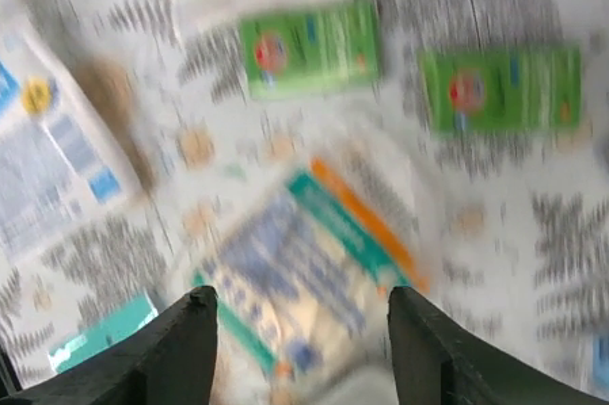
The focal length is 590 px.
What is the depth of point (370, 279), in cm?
27.6
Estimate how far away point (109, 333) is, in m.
0.320
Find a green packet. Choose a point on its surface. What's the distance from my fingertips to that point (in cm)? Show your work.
Where the fingertips would meet: pixel (302, 300), depth: about 14.9 cm
Green packet: pixel (309, 46), depth: about 25.2 cm
Forward = object depth - fingertip depth = 25.2 - 14.9 = 10.3 cm
Right of the fingertips: about 0.3 cm
Down from the fingertips: about -9.7 cm
Distance = sqrt(forward^2 + right^2 + down^2) = sqrt(10.3^2 + 0.3^2 + (-9.7)^2) = 14.2 cm
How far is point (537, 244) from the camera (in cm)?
26.5
